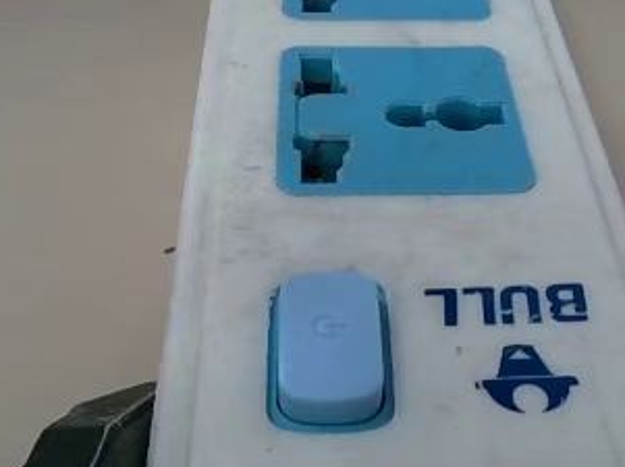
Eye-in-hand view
From where the picture was taken, the pale blue switch at (329, 351) is about 78 millimetres away.
The distance between the lens and the surface at (293, 314) is 81 millimetres.
The surface at (470, 86) appears at a camera distance of 112 millimetres.
In this image, the depth of the surface at (243, 108) is roughly 111 millimetres.
